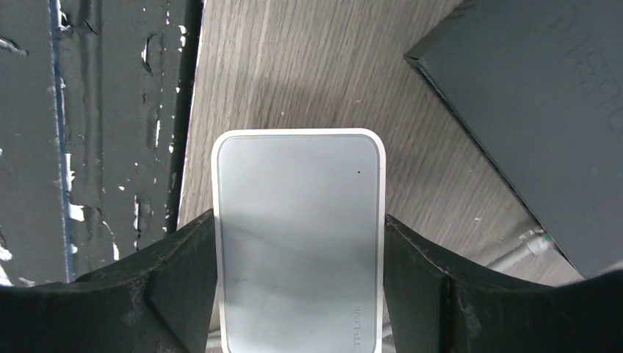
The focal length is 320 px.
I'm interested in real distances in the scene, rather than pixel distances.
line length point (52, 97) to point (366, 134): 6 inches.
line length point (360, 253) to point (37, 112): 7 inches.
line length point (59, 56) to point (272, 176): 5 inches.
